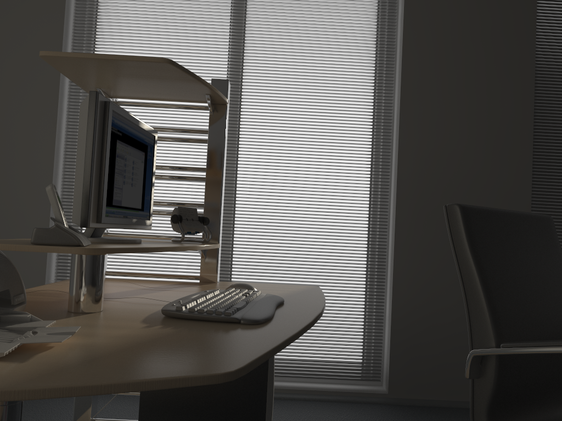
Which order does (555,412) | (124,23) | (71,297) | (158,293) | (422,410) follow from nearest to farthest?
(71,297)
(555,412)
(158,293)
(422,410)
(124,23)

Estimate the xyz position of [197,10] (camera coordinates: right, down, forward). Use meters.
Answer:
(-0.50, -1.21, 2.94)

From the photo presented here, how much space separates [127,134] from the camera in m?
1.52

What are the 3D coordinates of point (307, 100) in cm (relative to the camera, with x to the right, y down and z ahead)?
(17, -69, 306)

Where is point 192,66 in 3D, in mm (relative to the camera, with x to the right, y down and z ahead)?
(-537, -876, 2947)

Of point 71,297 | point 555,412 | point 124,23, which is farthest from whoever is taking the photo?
point 124,23

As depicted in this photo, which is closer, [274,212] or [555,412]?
[555,412]

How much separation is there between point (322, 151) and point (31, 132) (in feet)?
5.67

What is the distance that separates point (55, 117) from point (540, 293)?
2.64 m

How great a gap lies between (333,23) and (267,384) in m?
2.29

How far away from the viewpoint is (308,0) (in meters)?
2.96

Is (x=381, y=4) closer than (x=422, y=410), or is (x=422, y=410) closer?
(x=422, y=410)

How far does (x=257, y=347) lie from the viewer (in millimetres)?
906

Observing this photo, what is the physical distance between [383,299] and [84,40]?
93.6 inches

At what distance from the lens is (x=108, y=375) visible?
694 millimetres

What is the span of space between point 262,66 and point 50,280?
1.79 meters

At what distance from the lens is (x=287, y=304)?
57.8 inches

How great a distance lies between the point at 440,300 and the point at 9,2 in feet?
10.1

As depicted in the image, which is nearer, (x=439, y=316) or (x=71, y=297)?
(x=71, y=297)

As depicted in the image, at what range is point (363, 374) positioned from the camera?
286cm

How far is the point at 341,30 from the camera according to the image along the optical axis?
2985mm

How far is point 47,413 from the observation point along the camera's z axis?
7.84 ft

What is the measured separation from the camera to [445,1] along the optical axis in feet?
9.54
